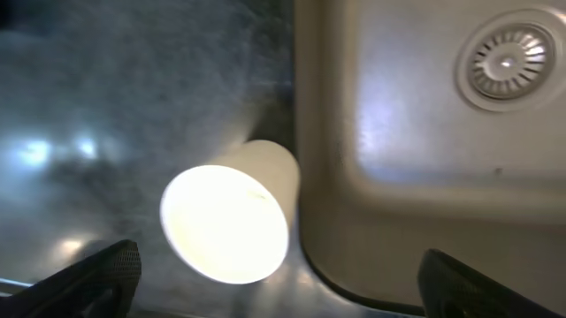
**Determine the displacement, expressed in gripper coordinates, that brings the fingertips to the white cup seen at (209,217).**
left 4.6 cm; down 4.1 cm; forward 6.7 cm

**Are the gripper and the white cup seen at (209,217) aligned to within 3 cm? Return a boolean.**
false

